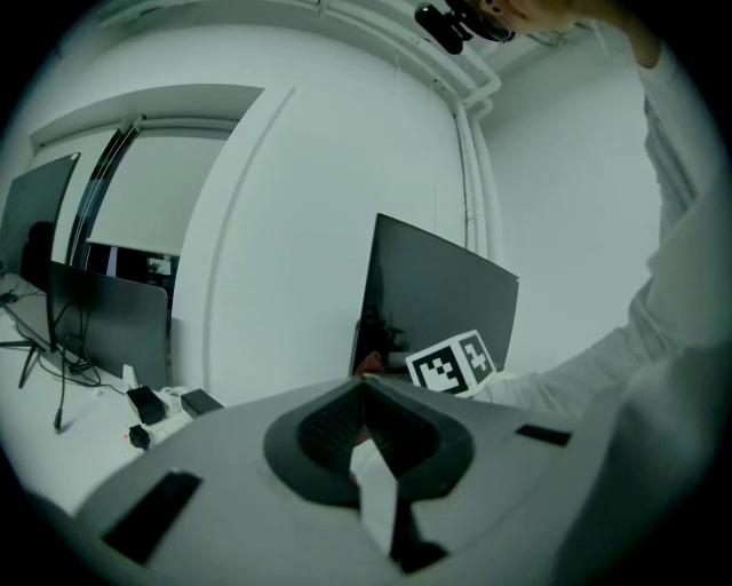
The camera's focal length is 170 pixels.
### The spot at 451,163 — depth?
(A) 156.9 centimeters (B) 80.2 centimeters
(B) 80.2 centimeters

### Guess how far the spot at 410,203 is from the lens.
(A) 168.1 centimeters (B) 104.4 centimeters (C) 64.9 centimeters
(C) 64.9 centimeters

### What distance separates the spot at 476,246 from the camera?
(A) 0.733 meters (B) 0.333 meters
(A) 0.733 meters

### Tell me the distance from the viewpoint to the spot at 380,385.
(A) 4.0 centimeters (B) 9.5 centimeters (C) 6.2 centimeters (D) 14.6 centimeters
(B) 9.5 centimeters

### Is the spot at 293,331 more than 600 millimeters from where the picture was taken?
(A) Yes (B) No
(B) No

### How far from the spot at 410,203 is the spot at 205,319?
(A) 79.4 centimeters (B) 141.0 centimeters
(A) 79.4 centimeters

